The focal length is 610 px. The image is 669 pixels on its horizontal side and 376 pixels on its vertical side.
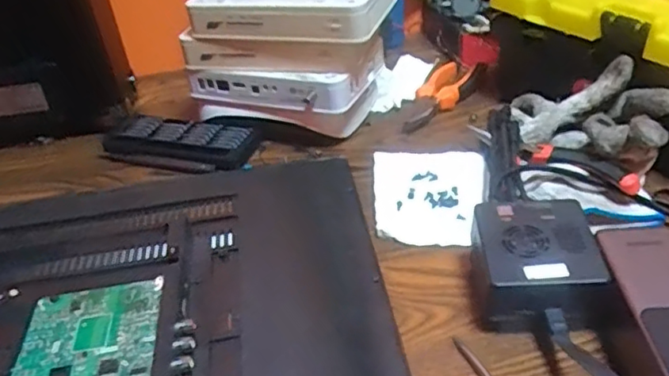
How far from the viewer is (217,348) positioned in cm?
36.1

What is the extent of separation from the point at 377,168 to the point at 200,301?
21.7cm

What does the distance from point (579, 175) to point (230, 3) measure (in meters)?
0.324

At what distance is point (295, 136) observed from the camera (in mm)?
597

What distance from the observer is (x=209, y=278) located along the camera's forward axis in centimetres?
40.5

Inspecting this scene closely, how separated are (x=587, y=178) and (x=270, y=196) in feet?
0.824

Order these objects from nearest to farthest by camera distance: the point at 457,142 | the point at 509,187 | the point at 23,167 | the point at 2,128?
1. the point at 509,187
2. the point at 457,142
3. the point at 23,167
4. the point at 2,128

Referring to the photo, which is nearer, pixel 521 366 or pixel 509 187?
pixel 521 366

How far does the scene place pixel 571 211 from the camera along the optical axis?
0.411 meters

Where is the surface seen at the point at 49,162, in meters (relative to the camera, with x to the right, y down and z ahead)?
(-0.297, -0.027, 0.634)

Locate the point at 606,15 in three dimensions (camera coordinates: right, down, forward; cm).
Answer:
(21.7, -13.7, 48.5)

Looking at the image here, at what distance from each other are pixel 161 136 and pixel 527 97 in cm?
35.8

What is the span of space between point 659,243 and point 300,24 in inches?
12.24

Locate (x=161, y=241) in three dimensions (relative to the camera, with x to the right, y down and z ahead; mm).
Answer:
(-127, 39, 445)

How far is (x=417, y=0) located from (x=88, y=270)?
19.31 inches

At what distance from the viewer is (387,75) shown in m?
0.659

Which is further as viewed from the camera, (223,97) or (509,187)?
(223,97)

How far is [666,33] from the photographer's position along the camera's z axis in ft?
1.489

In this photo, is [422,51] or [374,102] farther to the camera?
[422,51]

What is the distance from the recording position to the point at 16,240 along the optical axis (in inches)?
18.52

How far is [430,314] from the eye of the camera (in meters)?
0.415

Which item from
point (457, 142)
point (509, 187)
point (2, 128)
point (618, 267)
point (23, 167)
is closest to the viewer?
point (618, 267)

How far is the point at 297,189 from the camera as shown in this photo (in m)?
0.488
